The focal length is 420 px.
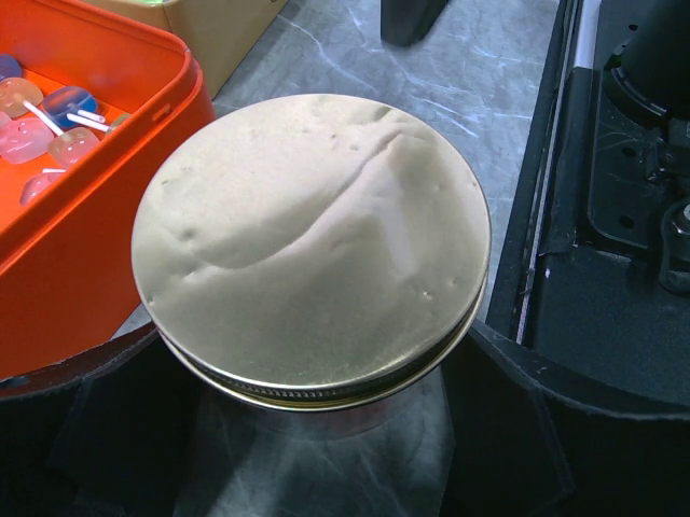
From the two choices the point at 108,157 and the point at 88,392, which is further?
the point at 108,157

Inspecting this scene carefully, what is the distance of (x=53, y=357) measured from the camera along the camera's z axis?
4.99 inches

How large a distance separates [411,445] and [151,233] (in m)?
0.099

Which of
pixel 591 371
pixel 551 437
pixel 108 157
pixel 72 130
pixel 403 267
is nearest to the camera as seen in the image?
pixel 551 437

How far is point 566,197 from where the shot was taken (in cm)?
18.1

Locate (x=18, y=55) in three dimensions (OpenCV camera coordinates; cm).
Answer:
(-16.5, -10.5, 21.3)

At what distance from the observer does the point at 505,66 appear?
23.0cm

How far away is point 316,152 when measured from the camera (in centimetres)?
10.5

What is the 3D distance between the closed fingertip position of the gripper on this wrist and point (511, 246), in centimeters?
8.1

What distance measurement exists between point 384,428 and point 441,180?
8.1cm

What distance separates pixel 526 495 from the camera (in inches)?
3.02

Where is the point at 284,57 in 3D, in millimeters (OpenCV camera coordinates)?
(-33, -112, 230)

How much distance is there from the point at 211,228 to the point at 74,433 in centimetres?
4.6

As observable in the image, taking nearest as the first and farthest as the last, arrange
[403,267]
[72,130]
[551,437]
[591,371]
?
[551,437] → [403,267] → [591,371] → [72,130]

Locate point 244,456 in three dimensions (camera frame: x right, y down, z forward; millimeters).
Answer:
(-31, 60, 130)

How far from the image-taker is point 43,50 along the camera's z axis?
7.70 inches

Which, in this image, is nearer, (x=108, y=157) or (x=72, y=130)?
(x=108, y=157)

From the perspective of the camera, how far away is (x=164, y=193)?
9.9cm

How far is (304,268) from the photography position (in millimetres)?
89

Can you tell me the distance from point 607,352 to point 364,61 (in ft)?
0.599

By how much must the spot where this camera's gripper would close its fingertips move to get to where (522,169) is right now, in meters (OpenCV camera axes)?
(0.088, -0.060, 0.043)

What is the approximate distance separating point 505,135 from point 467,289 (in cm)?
14.4

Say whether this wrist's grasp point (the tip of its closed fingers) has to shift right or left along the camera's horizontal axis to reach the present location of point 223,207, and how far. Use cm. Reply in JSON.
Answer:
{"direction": "left", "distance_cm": 2.2}

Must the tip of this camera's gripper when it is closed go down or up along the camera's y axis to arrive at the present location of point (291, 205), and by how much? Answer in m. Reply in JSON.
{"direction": "up", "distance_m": 0.030}

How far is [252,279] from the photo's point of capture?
0.287 ft

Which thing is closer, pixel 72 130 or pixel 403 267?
pixel 403 267
